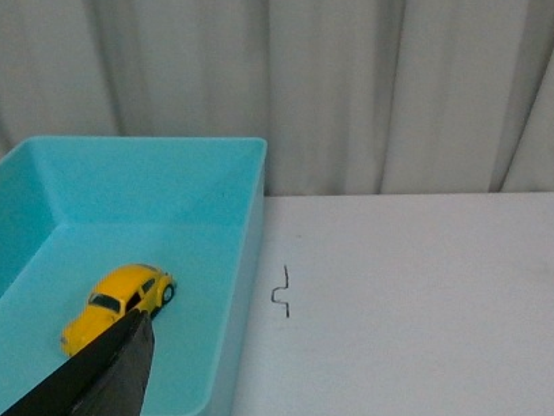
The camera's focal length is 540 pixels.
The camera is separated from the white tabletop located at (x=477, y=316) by 18 in.
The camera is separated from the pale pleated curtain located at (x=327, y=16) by 19 in.
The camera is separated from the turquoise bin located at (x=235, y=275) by 14 in.
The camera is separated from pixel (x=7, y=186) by 20 in.
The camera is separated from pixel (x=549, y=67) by 20 in.
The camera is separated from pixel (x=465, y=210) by 24 in.
